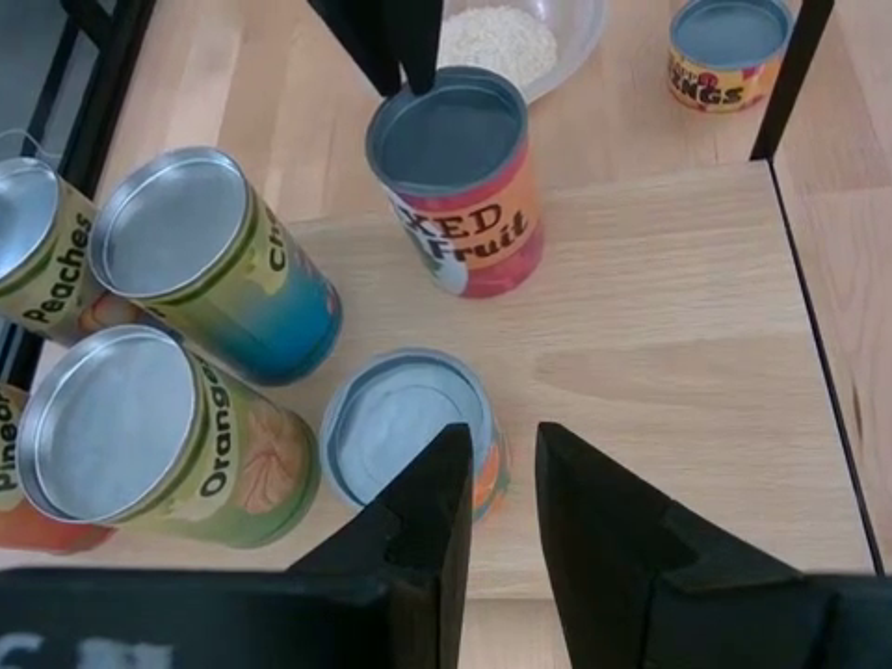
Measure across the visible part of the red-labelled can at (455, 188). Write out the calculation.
Actual size ≈ 5.8 cm
Endpoints: (399, 219), (527, 151)
Apparent size = √((527 - 399)² + (219 - 151)²) = 145 px
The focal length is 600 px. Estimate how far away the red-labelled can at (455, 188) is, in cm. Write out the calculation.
Distance = focal length × actual size / apparent size = 600 × 5.8 / 145 = 24.0 cm
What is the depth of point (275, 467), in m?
0.243
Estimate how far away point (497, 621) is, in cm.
26.6
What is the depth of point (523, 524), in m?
0.250
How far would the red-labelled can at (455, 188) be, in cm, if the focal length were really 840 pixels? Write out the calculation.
Distance = focal length × actual size / apparent size = 840 × 5.8 / 145 = 33.6 cm
